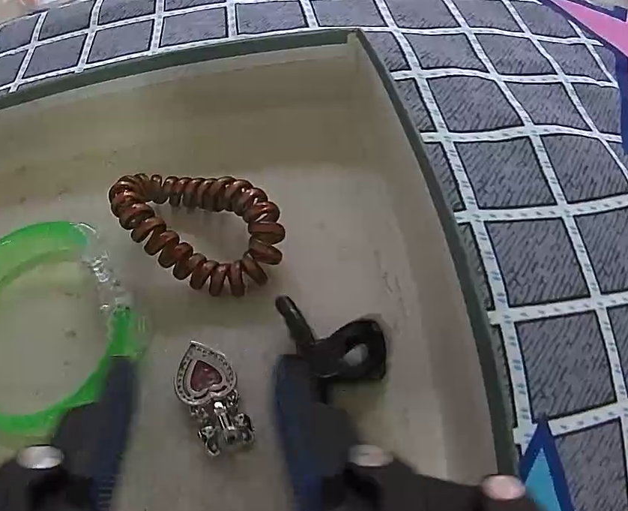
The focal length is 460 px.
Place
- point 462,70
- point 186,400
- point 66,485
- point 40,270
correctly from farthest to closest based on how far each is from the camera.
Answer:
point 462,70 > point 40,270 > point 186,400 > point 66,485

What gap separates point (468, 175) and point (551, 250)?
4.4 centimetres

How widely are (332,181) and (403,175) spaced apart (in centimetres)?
3.0

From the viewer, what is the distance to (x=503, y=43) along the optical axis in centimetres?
21.8

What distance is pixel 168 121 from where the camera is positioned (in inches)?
6.75

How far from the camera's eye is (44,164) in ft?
0.56

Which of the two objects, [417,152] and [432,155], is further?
[432,155]

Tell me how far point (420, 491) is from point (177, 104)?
0.514 feet

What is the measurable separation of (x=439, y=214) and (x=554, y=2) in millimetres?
236

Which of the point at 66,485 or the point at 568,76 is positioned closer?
the point at 66,485

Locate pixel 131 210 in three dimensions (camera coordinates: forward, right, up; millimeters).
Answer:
(136, -57, 14)

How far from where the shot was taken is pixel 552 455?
122 mm

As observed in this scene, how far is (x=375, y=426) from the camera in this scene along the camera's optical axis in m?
0.12

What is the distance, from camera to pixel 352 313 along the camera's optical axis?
0.467ft

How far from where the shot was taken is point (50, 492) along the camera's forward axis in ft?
0.21

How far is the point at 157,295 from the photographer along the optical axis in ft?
0.47

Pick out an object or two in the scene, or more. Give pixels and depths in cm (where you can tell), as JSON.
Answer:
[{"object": "translucent green plastic bangle", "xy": [34, 328]}, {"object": "shallow beige tray", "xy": [378, 208], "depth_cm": 16.2}, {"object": "dark red stone", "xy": [212, 392], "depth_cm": 12.3}, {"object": "brown spiral coil hair tie", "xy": [201, 233]}]

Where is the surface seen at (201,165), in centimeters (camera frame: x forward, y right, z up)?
(17.0, -4.2, 3.4)
